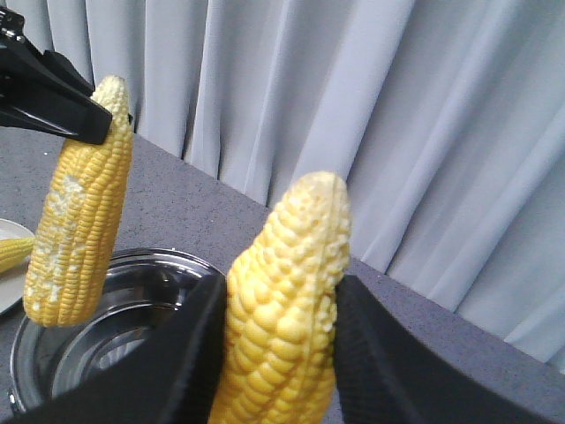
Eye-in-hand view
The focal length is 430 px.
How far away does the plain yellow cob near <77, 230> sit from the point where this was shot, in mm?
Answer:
291mm
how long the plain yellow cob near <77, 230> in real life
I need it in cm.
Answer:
17.7cm
